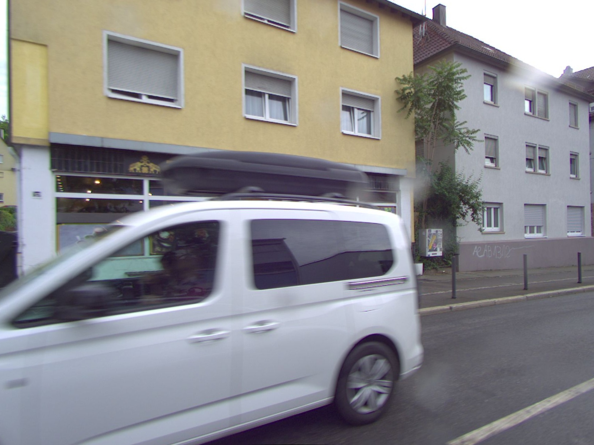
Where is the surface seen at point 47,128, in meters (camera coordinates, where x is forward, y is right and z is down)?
(7.90, -5.43, -1.97)

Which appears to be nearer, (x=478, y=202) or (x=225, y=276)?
(x=225, y=276)

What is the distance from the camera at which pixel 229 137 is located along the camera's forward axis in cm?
1014

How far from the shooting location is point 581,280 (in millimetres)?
11057

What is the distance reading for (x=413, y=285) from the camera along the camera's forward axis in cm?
332

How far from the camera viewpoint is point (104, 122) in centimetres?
850

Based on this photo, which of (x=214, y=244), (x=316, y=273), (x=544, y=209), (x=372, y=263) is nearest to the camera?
(x=214, y=244)

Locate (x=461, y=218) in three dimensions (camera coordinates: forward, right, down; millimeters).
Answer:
(15794, 7062, -155)

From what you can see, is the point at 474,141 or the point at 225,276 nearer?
the point at 225,276

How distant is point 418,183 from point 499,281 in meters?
5.13

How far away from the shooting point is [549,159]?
19.9m

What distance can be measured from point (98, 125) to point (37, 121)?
3.83 ft

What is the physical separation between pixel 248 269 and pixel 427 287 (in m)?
1.70

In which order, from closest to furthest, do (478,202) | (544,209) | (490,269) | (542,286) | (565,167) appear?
(542,286) → (478,202) → (490,269) → (544,209) → (565,167)

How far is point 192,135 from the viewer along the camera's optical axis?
31.3 ft

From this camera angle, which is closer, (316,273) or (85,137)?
(316,273)

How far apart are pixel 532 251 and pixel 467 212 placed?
18.1ft

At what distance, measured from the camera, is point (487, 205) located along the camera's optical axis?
56.7 feet

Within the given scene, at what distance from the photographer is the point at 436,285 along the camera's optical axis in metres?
3.55

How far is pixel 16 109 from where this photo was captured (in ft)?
25.4

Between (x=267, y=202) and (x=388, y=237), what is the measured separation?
1156mm

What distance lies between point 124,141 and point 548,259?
20870 mm

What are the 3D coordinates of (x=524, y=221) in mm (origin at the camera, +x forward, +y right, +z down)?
(18822, 11604, -47)
